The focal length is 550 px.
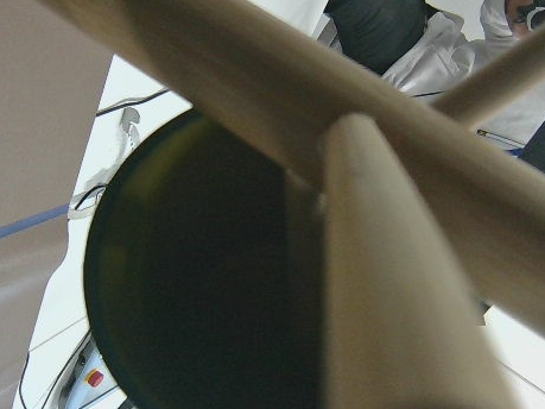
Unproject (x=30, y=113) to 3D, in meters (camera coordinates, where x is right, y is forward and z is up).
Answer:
(-0.167, 0.380, 0.062)

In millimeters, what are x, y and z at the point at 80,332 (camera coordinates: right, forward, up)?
(-331, 938, -220)

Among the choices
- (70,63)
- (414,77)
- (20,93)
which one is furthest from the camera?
(414,77)

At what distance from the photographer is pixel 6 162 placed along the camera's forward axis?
388 mm

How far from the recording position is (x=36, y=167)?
16.48 inches

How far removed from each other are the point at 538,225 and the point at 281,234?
0.09 metres

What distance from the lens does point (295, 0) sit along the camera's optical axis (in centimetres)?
90.9

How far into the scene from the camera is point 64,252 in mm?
519

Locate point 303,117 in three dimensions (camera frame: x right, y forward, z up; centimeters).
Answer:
(0.7, 12.7, 2.0)

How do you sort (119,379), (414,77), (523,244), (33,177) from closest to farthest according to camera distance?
1. (523,244)
2. (119,379)
3. (33,177)
4. (414,77)

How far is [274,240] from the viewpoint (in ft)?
0.62

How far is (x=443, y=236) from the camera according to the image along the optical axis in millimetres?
113

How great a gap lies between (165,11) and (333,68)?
4.4 cm

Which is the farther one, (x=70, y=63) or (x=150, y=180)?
(x=70, y=63)

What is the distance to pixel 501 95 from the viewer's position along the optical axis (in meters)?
0.13

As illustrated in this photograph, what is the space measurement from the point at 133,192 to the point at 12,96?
25.2 centimetres

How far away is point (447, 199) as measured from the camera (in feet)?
0.37

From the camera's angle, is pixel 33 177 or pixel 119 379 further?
pixel 33 177

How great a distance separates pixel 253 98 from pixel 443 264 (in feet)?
0.25

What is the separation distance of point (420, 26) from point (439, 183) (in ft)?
4.27

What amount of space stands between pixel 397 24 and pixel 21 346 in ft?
3.29

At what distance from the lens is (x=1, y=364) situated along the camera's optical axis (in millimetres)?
544

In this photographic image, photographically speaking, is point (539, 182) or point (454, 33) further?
point (454, 33)
